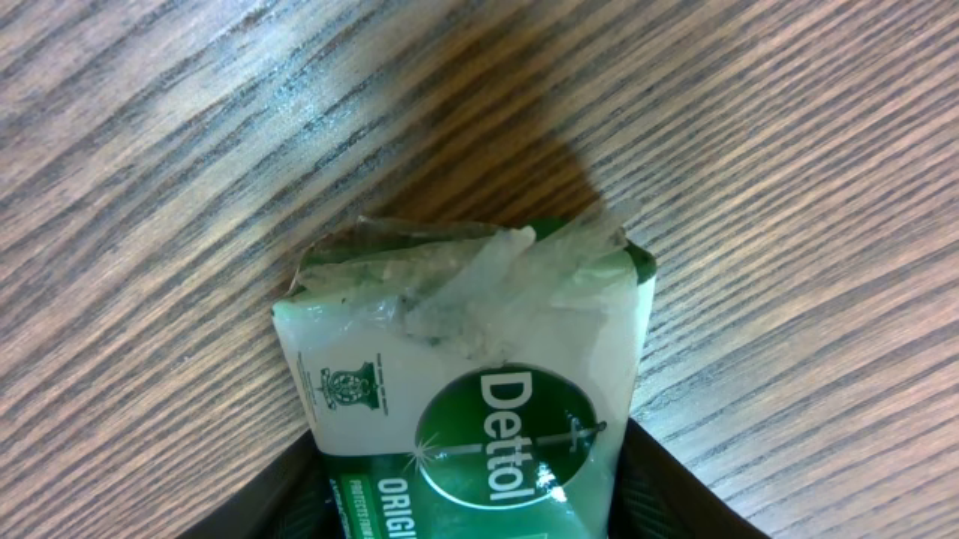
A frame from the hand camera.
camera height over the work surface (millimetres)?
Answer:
approx. 84 millimeters
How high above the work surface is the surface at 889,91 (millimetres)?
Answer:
approx. 0 millimeters
